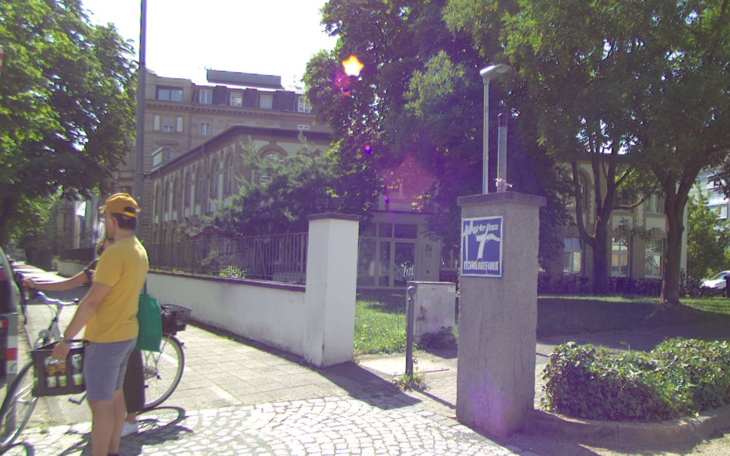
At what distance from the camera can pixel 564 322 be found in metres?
11.1

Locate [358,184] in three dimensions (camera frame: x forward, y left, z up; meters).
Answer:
(20.92, 0.23, 1.61)

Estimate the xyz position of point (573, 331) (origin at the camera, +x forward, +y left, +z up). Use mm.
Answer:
(10222, -4095, -1960)

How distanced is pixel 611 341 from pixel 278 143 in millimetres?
21908

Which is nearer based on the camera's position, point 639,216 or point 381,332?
point 381,332

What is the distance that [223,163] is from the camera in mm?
30134

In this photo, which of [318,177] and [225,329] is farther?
[318,177]

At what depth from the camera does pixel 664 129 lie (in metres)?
8.96

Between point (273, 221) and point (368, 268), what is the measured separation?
787 centimetres

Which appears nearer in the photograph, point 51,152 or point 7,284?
point 7,284

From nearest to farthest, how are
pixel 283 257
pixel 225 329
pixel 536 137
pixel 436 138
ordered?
pixel 283 257 < pixel 225 329 < pixel 536 137 < pixel 436 138

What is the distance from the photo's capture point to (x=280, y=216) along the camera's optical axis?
830 inches

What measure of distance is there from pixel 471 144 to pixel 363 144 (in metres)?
9.43

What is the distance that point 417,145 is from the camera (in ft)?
57.6

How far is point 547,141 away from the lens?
10766mm

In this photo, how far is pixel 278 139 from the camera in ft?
92.4

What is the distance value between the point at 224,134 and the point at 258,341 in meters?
22.3

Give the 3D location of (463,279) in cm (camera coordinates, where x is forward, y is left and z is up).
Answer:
(477, -89, -44)

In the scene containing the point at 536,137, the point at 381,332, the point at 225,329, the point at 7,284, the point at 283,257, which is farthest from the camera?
the point at 536,137

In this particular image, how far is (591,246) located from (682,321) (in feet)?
58.5

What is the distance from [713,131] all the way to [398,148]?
331 inches

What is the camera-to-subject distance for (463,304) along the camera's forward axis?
4.74 m

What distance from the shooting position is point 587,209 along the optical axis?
2943 centimetres
